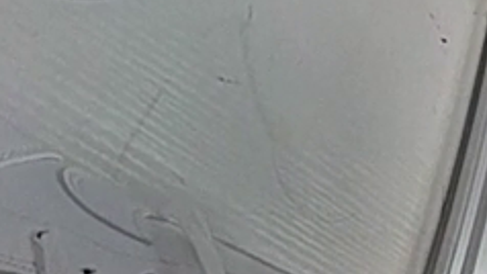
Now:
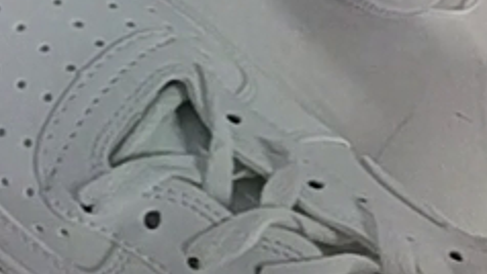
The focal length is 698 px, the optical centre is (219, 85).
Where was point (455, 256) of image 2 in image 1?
out of view
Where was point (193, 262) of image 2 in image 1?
out of view
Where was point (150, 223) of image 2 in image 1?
out of view
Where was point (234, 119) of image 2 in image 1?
out of view
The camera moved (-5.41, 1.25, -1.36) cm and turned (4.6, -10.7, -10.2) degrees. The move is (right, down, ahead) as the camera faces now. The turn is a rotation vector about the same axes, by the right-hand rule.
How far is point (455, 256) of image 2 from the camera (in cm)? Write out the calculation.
Same point in image 1: out of view, so can't triangulate
Depth by eye: about 15.6 cm
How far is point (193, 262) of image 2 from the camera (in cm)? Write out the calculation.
Same point in image 1: out of view, so can't triangulate
Depth by eye: about 15.1 cm
